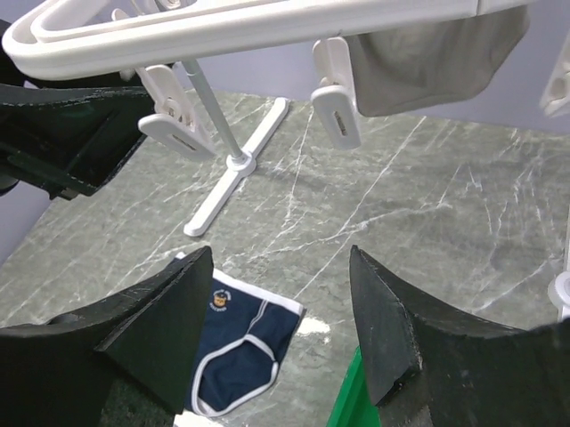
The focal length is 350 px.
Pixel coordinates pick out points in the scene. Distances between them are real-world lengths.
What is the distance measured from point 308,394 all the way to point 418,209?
345 millimetres

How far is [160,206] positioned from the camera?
75.1 centimetres

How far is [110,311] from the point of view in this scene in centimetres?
8.0

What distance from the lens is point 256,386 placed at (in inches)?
20.42

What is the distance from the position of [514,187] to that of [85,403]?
664 millimetres

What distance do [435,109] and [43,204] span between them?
0.913 meters

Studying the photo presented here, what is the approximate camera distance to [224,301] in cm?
59.7

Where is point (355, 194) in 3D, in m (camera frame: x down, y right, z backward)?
(-0.032, 0.119, -0.648)

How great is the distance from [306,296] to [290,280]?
0.040 meters

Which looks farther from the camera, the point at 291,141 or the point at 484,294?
the point at 291,141

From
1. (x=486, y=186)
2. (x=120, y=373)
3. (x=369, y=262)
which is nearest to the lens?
(x=120, y=373)

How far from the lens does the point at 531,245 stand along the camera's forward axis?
52.7cm

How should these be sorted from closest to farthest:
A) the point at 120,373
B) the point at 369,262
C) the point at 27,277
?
the point at 120,373 → the point at 369,262 → the point at 27,277

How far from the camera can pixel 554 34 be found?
491mm

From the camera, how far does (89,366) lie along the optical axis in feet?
0.199

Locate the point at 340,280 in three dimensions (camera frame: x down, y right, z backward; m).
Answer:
(0.113, 0.080, -0.572)

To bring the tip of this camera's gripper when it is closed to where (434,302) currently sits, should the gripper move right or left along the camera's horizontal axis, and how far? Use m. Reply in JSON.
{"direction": "right", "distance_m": 0.042}

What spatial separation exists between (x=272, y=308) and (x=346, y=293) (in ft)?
0.402

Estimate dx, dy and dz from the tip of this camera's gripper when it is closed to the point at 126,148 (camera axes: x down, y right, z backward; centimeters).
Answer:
(-5.9, -9.9, -7.1)

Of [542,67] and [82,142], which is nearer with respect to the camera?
[82,142]

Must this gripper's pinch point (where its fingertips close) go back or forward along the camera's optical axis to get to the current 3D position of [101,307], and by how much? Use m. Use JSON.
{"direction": "back", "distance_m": 0.065}

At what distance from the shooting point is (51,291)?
70.9cm

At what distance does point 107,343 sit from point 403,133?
0.700 meters

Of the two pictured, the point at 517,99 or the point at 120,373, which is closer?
the point at 120,373

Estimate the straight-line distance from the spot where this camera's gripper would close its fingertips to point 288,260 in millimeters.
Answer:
470

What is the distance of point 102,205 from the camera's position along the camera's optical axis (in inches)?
31.45

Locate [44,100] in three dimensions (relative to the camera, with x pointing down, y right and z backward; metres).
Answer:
(-0.058, -0.128, -0.180)
